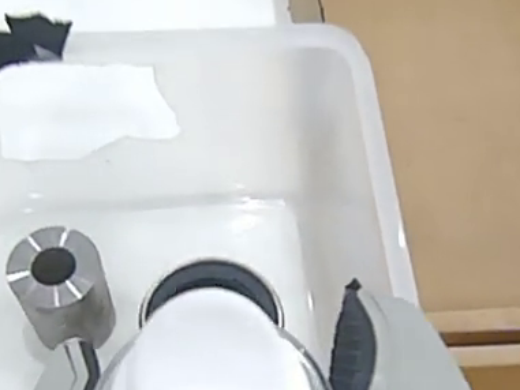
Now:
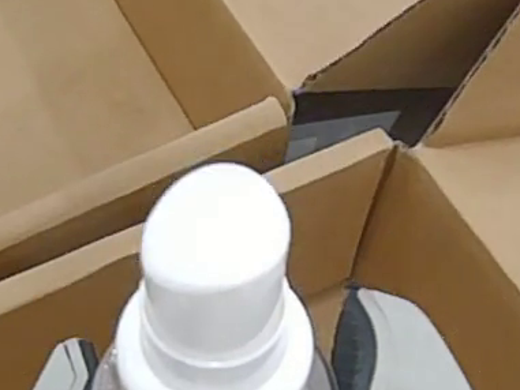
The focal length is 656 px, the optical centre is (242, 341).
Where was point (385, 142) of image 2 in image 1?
out of view
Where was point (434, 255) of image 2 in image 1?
out of view
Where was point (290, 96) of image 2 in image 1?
out of view
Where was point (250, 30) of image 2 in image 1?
out of view
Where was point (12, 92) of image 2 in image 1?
out of view
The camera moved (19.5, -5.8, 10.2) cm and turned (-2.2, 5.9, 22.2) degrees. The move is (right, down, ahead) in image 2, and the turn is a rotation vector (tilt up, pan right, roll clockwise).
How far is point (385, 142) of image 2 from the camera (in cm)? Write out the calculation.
In image 1: out of view, so can't triangulate
Depth by eye: about 16.0 cm
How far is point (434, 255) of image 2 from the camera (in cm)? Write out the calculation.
In image 1: out of view, so can't triangulate
Depth by eye: about 16.9 cm
